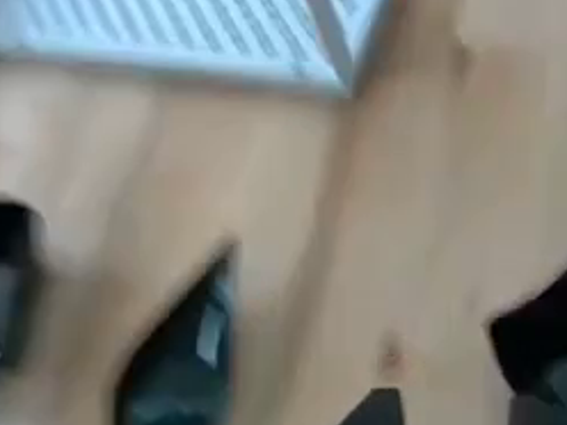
Prompt: How distant is point x=204, y=346 from point x=565, y=279 (cm)? No need to be exact. Leave out the unit.
Response: 14

Prompt: From the camera, how far is point x=424, y=327 (cm)? No need to be exact. Leave out the unit.
Response: 29

Prompt: what is distance of point x=204, y=346 to the camera
(Unit: cm) No need to be exact. Leave out the unit.
Response: 30

Prompt: i need the depth for point x=403, y=156
(Unit: cm) No need to be exact. Leave out the unit.
Response: 33

Prompt: I need to know if point x=197, y=97 is closer than 20 centimetres to the camera. Answer yes or no.
Response: No.

Prompt: Which of the two, point x=421, y=391 or point x=140, y=3, is further from the camera?
Response: point x=140, y=3

Prompt: What's the z-distance of point x=565, y=279 from the camera (cm)? No need to be exact. Leave out the unit.
Response: 24

